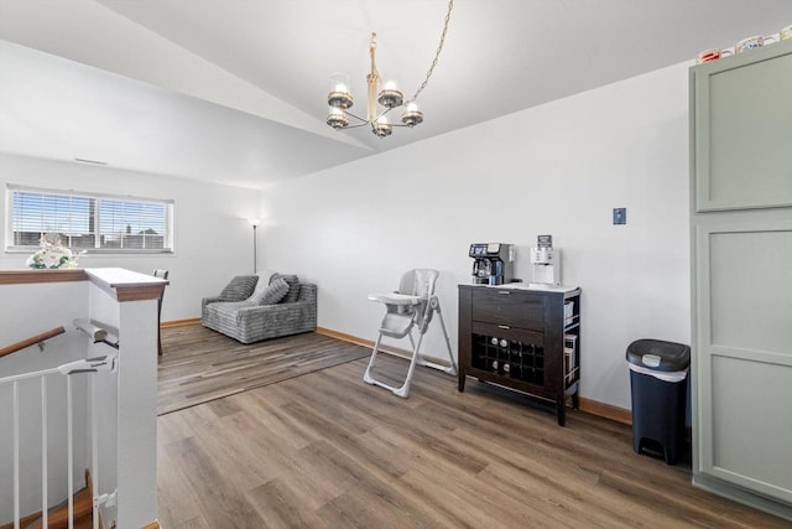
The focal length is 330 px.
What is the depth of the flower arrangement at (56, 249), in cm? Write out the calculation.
Edge pixels: (31, 254), (84, 254)
Physical size ≈ 34.9 cm
Apparent size = 84 − 31 = 53 px
Depth = focal length × physical size / apparent size = 330 × 34.9 / 53 = 217.3 cm
